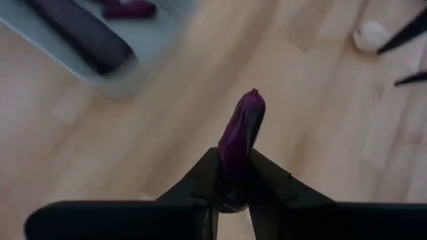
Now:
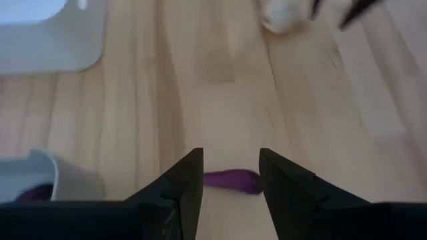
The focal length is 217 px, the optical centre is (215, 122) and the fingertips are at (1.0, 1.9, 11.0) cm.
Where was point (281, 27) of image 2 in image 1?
[364, 45]
